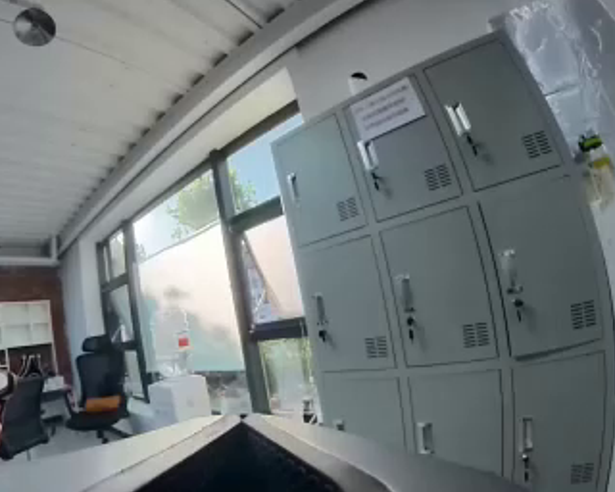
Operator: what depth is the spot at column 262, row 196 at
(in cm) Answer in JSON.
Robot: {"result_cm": 213}
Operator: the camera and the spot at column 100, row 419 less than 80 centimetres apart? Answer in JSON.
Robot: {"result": false}
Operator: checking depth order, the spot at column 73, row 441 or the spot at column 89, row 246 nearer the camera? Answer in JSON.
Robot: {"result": "spot at column 73, row 441"}
